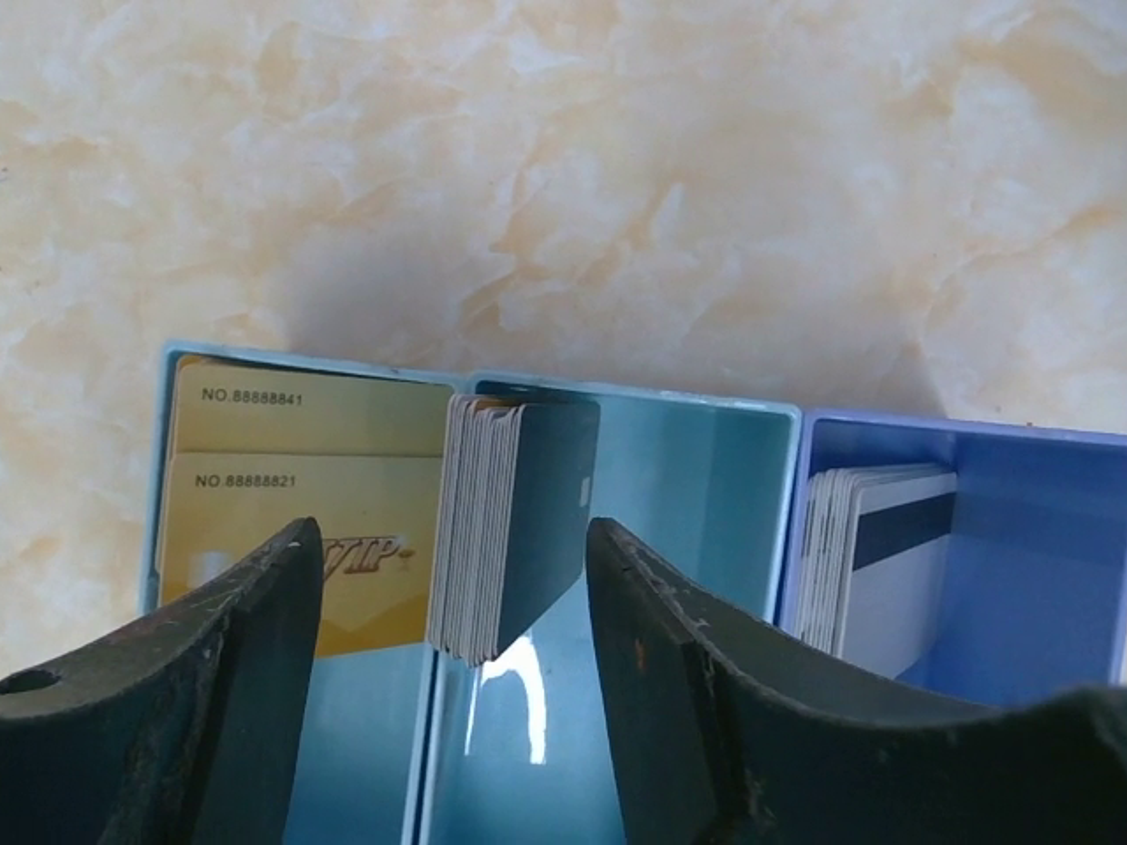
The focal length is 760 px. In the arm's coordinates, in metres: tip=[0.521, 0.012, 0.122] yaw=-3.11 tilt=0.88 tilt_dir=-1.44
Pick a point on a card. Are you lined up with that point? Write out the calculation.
Card: pixel (238, 493)
Going straight down, the gripper lands at: (462, 524)
Error right in the picture ≈ -0.056 m
Error up in the picture ≈ 0.005 m
Picture right, in the arm's axes = (cos(yaw), sin(yaw)) = (cos(-3.11), sin(-3.11)) = (-1.000, -0.032)
Picture up, in the arm's axes = (-sin(yaw), cos(yaw)) = (0.032, -1.000)
Move = error right × picture right + error up × picture up = -0.056 × (-1.000, -0.032) + 0.005 × (0.032, -1.000) = (0.056, -0.003) m
Target = tip + move = (0.521, 0.012) + (0.056, -0.003) = (0.577, 0.009) m
Distance to move = √(0.056² + (-0.003)²) = 0.056 m
Lined up (within 0.02 m)? 0.056 ≥ 0.02, so no
